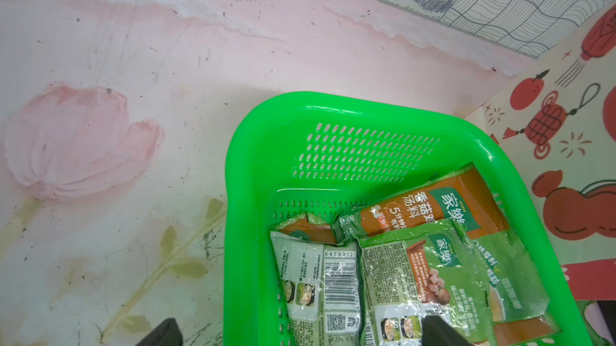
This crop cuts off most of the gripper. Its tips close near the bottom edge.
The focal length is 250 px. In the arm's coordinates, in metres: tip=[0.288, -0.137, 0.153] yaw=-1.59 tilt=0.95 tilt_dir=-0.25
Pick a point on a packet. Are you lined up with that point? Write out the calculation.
Packet: pixel (317, 267)
Spot straight below the gripper: (253, 323)
Gap right in the image ≈ 0.047 m
Gap up in the image ≈ 0.041 m
Image right, in the arm's axes = (cos(yaw), sin(yaw)) = (cos(-1.59), sin(-1.59)) = (-0.019, -1.000)
Image up, in the arm's axes = (-sin(yaw), cos(yaw)) = (1.000, -0.019)
Move = gap right · image right + gap up · image up = 0.047 · (-0.019, -1.000) + 0.041 · (1.000, -0.019) = (0.040, -0.048) m
Goal = tip + move = (0.288, -0.137) + (0.040, -0.048) = (0.328, -0.185) m
Length of the move = √(0.040² + (-0.048)²) = 0.062 m
Lined up (within 0.02 m)? 0.062 ≥ 0.02, so no
